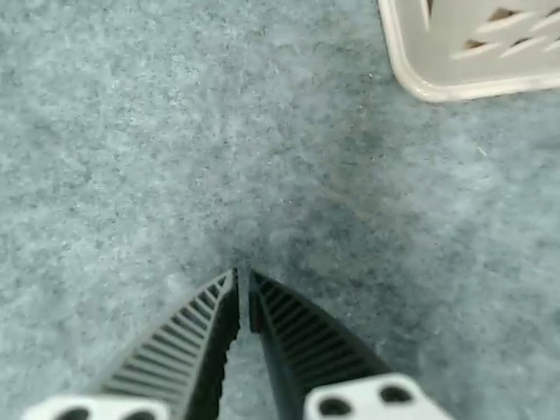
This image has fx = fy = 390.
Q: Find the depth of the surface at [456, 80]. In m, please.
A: 0.142
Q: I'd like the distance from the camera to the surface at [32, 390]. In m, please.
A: 0.135
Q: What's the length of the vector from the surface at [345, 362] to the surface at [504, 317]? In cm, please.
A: 7.6
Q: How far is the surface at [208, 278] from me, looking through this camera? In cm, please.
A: 13.8
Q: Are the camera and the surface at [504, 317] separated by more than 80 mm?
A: Yes
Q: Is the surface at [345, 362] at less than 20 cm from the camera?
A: Yes
